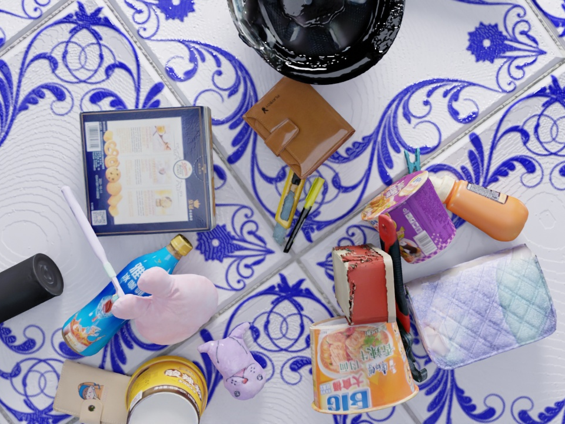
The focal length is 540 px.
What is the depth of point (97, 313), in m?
0.750
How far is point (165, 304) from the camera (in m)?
0.724
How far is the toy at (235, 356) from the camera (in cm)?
80.1
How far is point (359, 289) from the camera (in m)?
0.692
